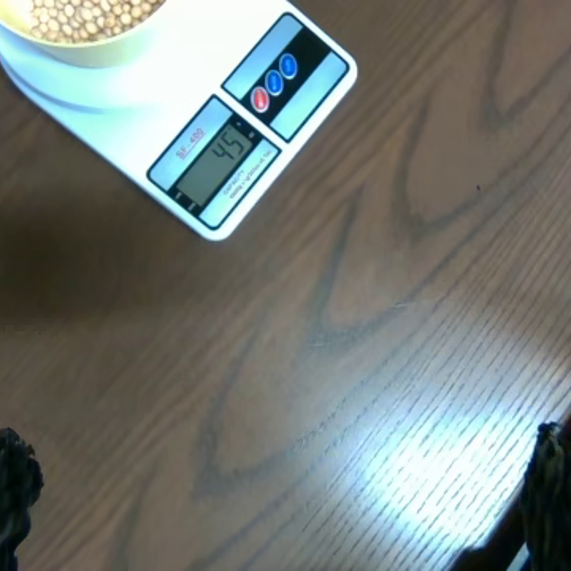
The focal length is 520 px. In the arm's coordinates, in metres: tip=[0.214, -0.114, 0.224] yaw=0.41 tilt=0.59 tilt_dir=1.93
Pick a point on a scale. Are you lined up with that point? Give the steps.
Scale: at (141, 99)
Spot straight below the gripper: (270, 387)
Offset right in the picture ≈ -0.081 m
Offset up in the picture ≈ 0.173 m
Picture right, in the arm's axes = (cos(yaw), sin(yaw)) = (cos(0.41), sin(0.41)) = (0.917, 0.399)
Picture up, in the arm's axes = (-sin(yaw), cos(yaw)) = (-0.399, 0.917)
Move = offset right * picture right + offset up * picture up = -0.081 * (0.917, 0.399) + 0.173 * (-0.399, 0.917) = (-0.143, 0.126) m
Target = tip + move = (0.214, -0.114) + (-0.143, 0.126) = (0.071, 0.012) m
Length of the move = sqrt((-0.143)^2 + 0.126^2) = 0.191 m
Lined up (within 0.02 m)? 0.191 >= 0.02, so no
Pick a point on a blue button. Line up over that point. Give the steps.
Blue button: at (284, 73)
Spot straight below the gripper: (270, 387)
Offset right in the picture ≈ 0.006 m
Offset up in the picture ≈ 0.199 m
Picture right, in the arm's axes = (cos(yaw), sin(yaw)) = (cos(0.41), sin(0.41)) = (0.917, 0.399)
Picture up, in the arm's axes = (-sin(yaw), cos(yaw)) = (-0.399, 0.917)
Move = offset right * picture right + offset up * picture up = 0.006 * (0.917, 0.399) + 0.199 * (-0.399, 0.917) = (-0.074, 0.185) m
Target = tip + move = (0.214, -0.114) + (-0.074, 0.185) = (0.140, 0.071) m
Length of the move = sqrt((-0.074)^2 + 0.185^2) = 0.199 m
Lined up to begin with (within 0.02 m)? 0.199 >= 0.02, so no
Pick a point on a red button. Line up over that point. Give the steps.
Red button: at (262, 99)
Spot straight below the gripper: (270, 387)
Offset right in the picture ≈ -0.007 m
Offset up in the picture ≈ 0.181 m
Picture right, in the arm's axes = (cos(yaw), sin(yaw)) = (cos(0.41), sin(0.41)) = (0.917, 0.399)
Picture up, in the arm's axes = (-sin(yaw), cos(yaw)) = (-0.399, 0.917)
Move = offset right * picture right + offset up * picture up = -0.007 * (0.917, 0.399) + 0.181 * (-0.399, 0.917) = (-0.079, 0.163) m
Target = tip + move = (0.214, -0.114) + (-0.079, 0.163) = (0.135, 0.049) m
Length of the move = sqrt((-0.079)^2 + 0.163^2) = 0.181 m
Lined up to begin with (within 0.02 m)? 0.181 >= 0.02, so no
